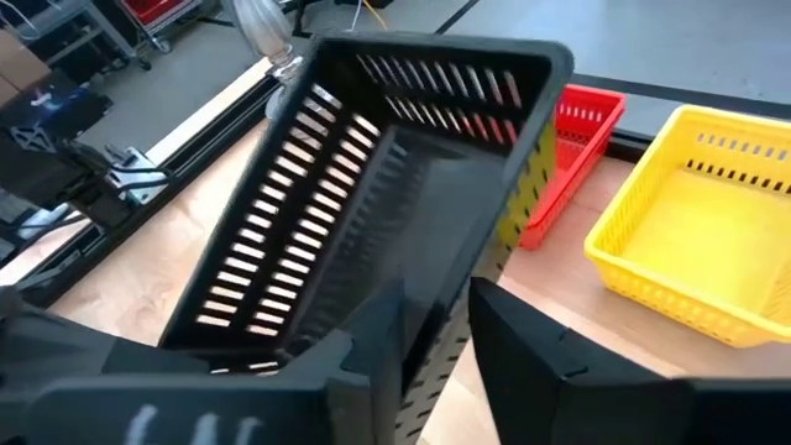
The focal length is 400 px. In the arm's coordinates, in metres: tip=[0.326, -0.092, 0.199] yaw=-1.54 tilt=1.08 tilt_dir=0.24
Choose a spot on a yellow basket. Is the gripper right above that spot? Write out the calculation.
Yellow basket: at (687, 242)
Going straight down, the gripper lands at: (434, 295)
Error right in the image ≈ 0.143 m
Error up in the image ≈ 0.126 m
Image right, in the arm's axes = (cos(yaw), sin(yaw)) = (cos(-1.54), sin(-1.54)) = (0.031, -1.000)
Image up, in the arm's axes = (-sin(yaw), cos(yaw)) = (1.000, 0.031)
Move = error right × image right + error up × image up = 0.143 × (0.031, -1.000) + 0.126 × (1.000, 0.031) = (0.130, -0.139) m
Target = tip + move = (0.326, -0.092) + (0.130, -0.139) = (0.456, -0.231) m
Distance to move = √(0.130² + (-0.139)²) = 0.190 m
Lined up (within 0.02 m)? 0.190 ≥ 0.02, so no
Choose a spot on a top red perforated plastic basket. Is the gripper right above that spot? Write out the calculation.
Top red perforated plastic basket: at (588, 109)
Going straight down, the gripper lands at: (434, 295)
Error right in the image ≈ 0.109 m
Error up in the image ≈ 0.251 m
Image right, in the arm's axes = (cos(yaw), sin(yaw)) = (cos(-1.54), sin(-1.54)) = (0.031, -1.000)
Image up, in the arm's axes = (-sin(yaw), cos(yaw)) = (1.000, 0.031)
Move = error right × image right + error up × image up = 0.109 × (0.031, -1.000) + 0.251 × (1.000, 0.031) = (0.254, -0.101) m
Target = tip + move = (0.326, -0.092) + (0.254, -0.101) = (0.580, -0.193) m
Distance to move = √(0.254² + (-0.101)²) = 0.273 m
Lined up (within 0.02 m)? 0.273 ≥ 0.02, so no
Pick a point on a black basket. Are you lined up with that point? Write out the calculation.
Black basket: at (402, 165)
Going straight down, the gripper lands at: (434, 295)
Error right in the image ≈ -0.017 m
Error up in the image ≈ 0.082 m
Image right, in the arm's axes = (cos(yaw), sin(yaw)) = (cos(-1.54), sin(-1.54)) = (0.031, -1.000)
Image up, in the arm's axes = (-sin(yaw), cos(yaw)) = (1.000, 0.031)
Move = error right × image right + error up × image up = -0.017 × (0.031, -1.000) + 0.082 × (1.000, 0.031) = (0.081, 0.020) m
Target = tip + move = (0.326, -0.092) + (0.081, 0.020) = (0.407, -0.072) m
Distance to move = √(0.081² + 0.020²) = 0.083 m
Lined up (within 0.02 m)? 0.083 ≥ 0.02, so no
